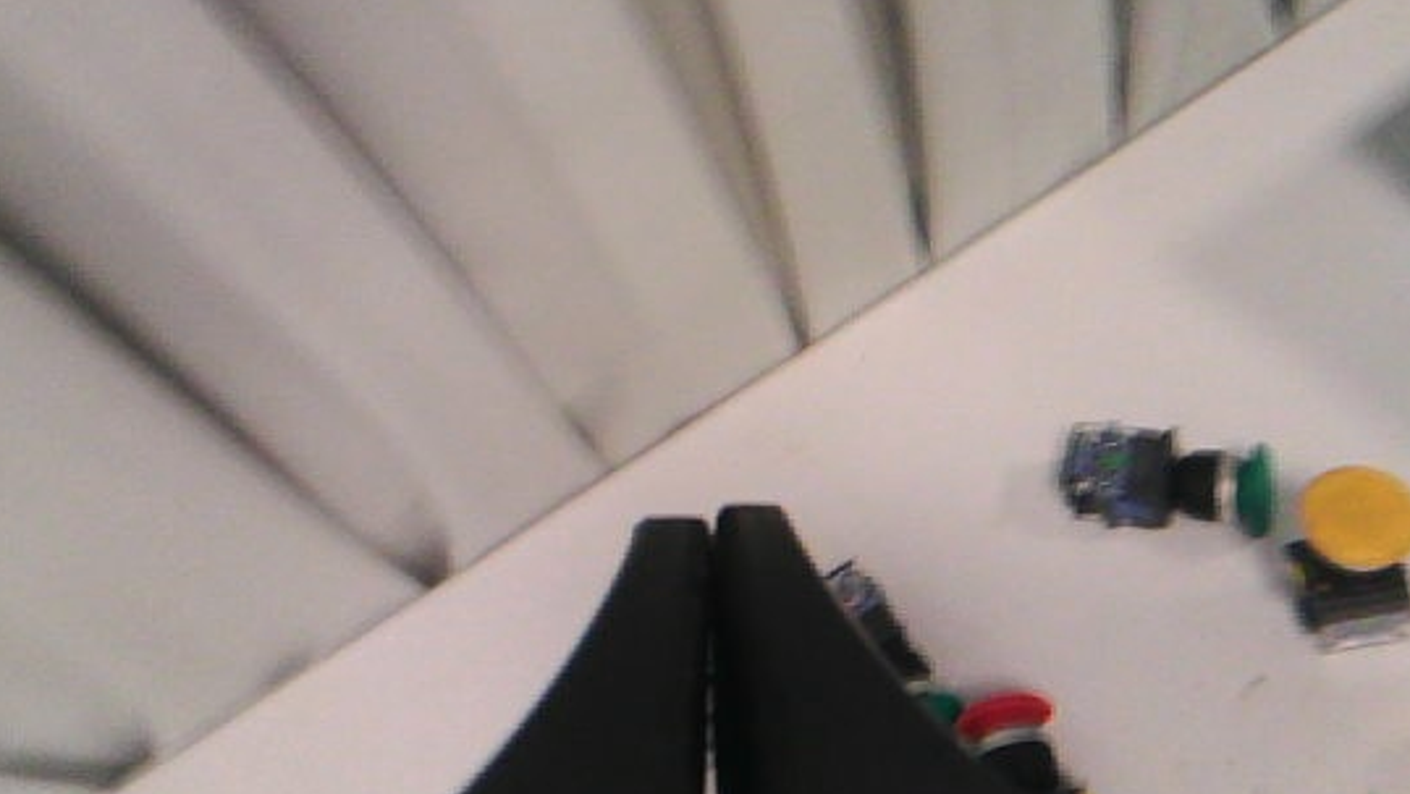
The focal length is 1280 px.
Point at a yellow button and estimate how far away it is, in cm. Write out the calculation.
Location: (1358, 512)
Endpoints: (1361, 467), (1361, 569)
Size in the image = 569 - 467 = 102 px
Actual size ~ 3.7 cm
Depth = focal length * actual size / size in the image = 1280 * 3.7 / 102 = 46.4 cm
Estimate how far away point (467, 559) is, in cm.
60.3
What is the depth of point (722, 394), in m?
0.621
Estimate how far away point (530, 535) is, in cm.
61.0
